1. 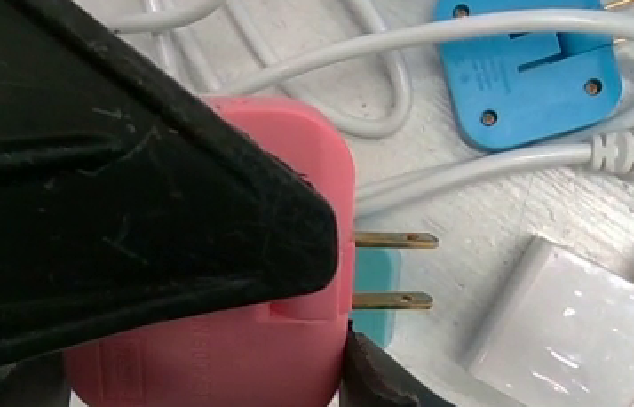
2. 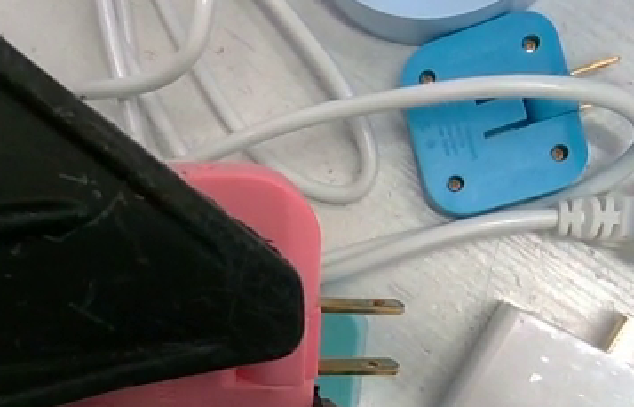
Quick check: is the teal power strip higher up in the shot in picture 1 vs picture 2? Yes.
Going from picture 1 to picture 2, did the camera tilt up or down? Up.
